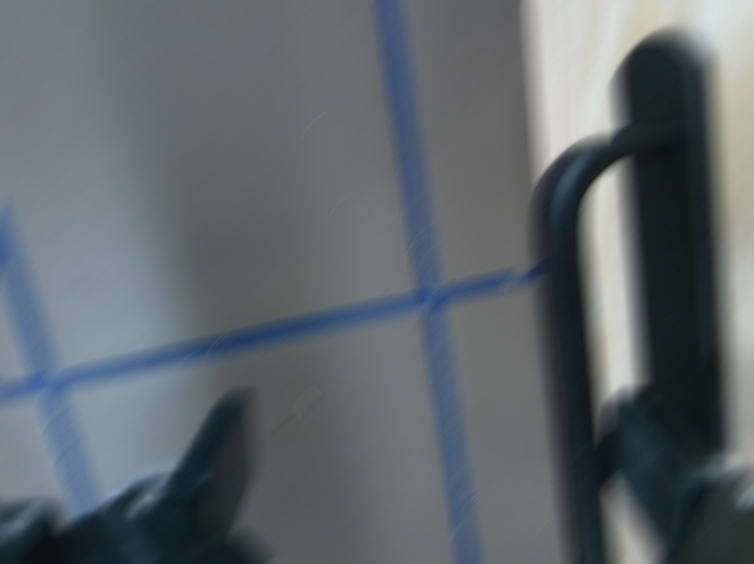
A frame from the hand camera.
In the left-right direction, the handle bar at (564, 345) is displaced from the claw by 3.2 cm to the right.
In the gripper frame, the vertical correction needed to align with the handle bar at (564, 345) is 2.4 cm up.
